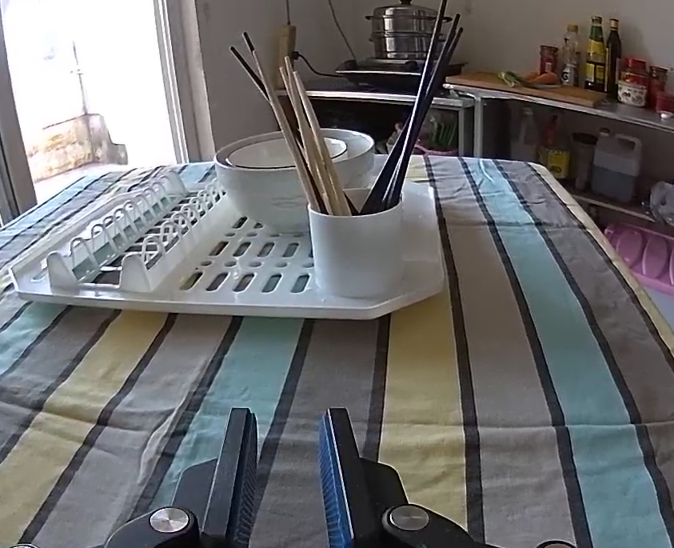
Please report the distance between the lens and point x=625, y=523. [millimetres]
183 millimetres

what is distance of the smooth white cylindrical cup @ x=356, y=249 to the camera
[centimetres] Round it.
33 centimetres

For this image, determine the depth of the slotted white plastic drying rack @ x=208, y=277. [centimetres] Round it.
40 centimetres

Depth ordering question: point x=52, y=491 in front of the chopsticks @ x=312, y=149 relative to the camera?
Yes

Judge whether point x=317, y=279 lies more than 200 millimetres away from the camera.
Yes

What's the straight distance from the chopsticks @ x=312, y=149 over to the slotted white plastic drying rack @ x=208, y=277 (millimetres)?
135 millimetres

